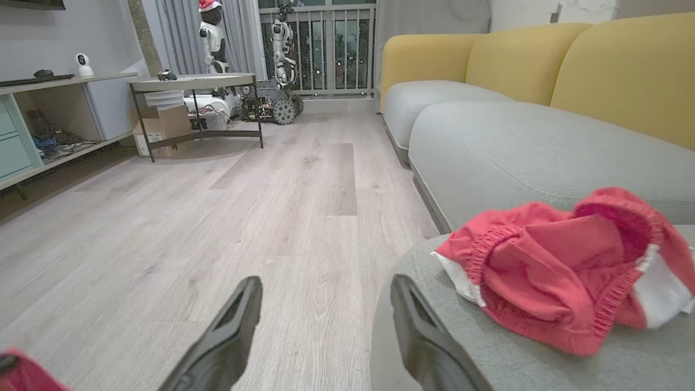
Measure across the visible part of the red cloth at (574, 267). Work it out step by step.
Actual size ≈ 12.4 cm
Opposite edges: (534, 202), (611, 327)
Size in pixels = sqrt((611 - 534)^2 + (327 - 202)^2) = 147 px
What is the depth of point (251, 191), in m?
1.59
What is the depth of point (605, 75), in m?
1.13
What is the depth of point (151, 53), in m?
2.44
